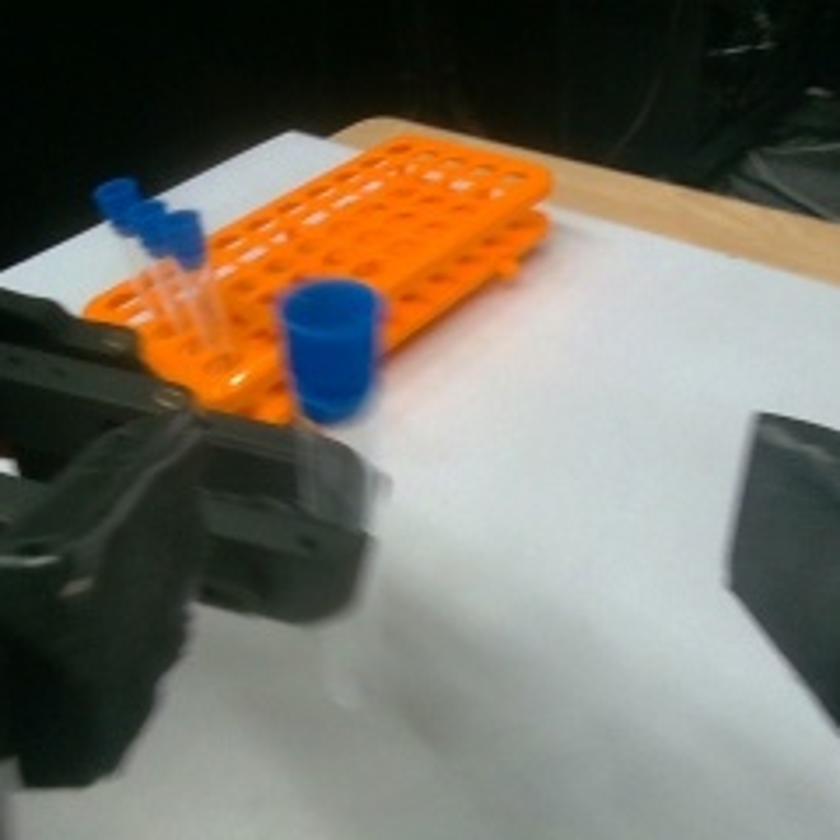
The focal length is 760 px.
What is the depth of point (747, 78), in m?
1.67
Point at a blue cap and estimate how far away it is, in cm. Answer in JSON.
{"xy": [334, 306], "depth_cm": 11.7}
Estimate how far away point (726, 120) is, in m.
1.69
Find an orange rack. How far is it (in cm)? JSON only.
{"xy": [421, 218], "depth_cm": 40.2}
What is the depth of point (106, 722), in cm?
6.4
